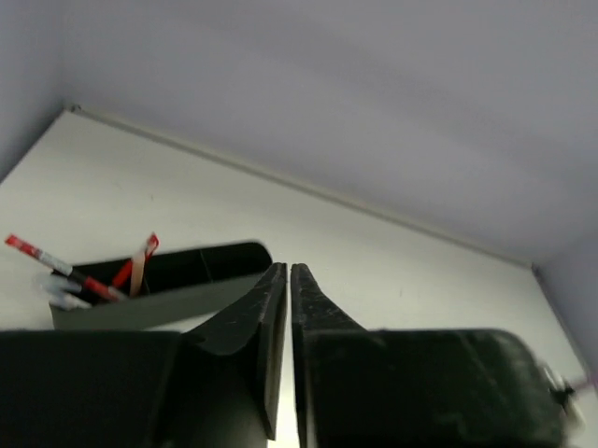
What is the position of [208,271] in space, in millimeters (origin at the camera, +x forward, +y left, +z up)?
(453, 115, -52)

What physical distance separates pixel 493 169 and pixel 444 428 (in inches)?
33.06

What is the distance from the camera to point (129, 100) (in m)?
0.65

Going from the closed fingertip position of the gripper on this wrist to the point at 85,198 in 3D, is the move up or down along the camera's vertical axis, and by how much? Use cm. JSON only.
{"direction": "up", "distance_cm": 6.1}

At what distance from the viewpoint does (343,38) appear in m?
0.57

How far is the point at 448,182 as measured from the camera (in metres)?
0.79

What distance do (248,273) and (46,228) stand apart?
26.6 centimetres

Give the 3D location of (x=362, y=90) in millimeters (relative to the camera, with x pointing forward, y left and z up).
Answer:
(636, -105, 243)

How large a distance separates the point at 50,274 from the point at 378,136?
57.5 centimetres

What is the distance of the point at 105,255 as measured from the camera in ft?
1.57

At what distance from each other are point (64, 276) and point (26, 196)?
0.22 meters

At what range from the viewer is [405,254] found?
757 millimetres

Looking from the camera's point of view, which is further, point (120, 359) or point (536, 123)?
point (536, 123)

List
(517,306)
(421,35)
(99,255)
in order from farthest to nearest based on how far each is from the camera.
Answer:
(517,306) > (421,35) > (99,255)

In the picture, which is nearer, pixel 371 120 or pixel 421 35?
pixel 421 35

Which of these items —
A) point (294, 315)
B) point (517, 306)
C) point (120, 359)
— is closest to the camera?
point (120, 359)

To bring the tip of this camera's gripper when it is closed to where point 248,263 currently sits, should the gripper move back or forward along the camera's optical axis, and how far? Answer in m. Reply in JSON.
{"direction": "forward", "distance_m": 0.334}

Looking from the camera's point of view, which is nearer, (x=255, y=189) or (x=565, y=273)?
(x=255, y=189)

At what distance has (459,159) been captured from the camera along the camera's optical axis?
742 millimetres

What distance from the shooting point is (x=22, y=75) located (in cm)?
49.6

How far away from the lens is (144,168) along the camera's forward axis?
60.5 centimetres

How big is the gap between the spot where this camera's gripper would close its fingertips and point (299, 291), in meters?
0.04

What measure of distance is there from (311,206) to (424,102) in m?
0.28

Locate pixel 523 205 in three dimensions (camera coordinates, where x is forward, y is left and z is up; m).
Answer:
(0.835, -0.512, 0.054)

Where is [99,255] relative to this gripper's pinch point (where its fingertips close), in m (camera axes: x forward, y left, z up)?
(0.326, 0.259, -0.018)

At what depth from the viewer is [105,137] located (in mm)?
609

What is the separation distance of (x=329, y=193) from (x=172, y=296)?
0.49 meters
